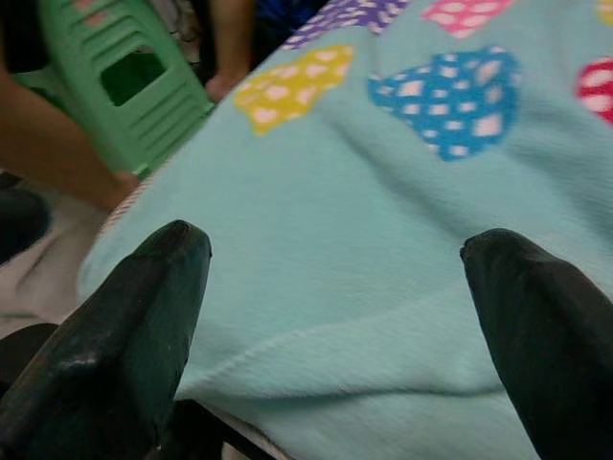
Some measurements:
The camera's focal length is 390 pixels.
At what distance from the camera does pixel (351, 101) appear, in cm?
31.4 centimetres.
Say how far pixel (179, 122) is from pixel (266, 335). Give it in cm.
84.5 centimetres.
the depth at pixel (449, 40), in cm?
35.6 centimetres.
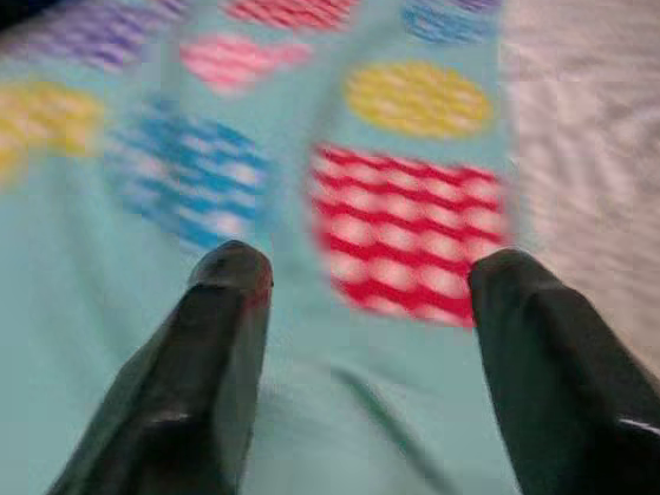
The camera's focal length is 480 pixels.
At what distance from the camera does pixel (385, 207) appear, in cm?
30.7 centimetres.
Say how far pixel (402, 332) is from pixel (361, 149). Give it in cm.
16.4 centimetres.
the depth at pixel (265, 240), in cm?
26.3 centimetres.
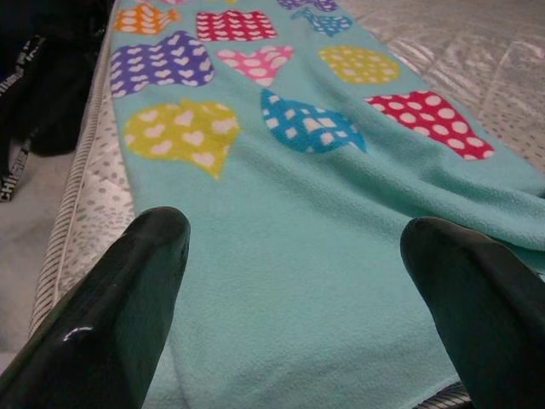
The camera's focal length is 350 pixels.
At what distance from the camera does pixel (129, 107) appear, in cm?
37.3 centimetres.
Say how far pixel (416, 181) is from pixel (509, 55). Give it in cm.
53.3 centimetres.
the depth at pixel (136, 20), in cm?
56.4 centimetres.
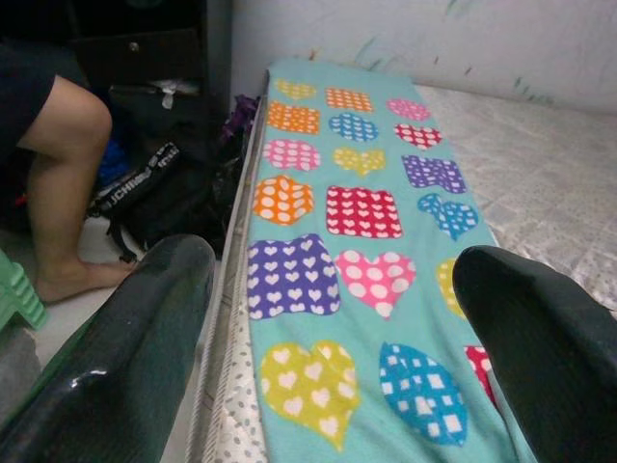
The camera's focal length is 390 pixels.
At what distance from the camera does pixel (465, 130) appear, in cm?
109.9 centimetres.
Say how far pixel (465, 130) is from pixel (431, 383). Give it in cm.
82.9 centimetres.
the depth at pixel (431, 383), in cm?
47.7 centimetres.
